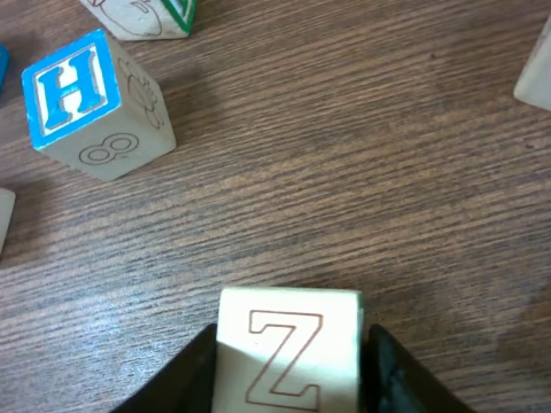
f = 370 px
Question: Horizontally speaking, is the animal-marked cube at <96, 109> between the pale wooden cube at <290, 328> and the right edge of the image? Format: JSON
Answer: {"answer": "no"}

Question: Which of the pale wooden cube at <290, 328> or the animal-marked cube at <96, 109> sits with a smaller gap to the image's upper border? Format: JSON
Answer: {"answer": "the animal-marked cube"}

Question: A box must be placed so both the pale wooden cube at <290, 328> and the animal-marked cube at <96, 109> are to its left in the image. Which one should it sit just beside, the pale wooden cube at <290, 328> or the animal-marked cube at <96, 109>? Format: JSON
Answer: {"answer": "the pale wooden cube"}

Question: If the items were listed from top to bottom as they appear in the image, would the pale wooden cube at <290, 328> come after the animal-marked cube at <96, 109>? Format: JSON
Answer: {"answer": "yes"}

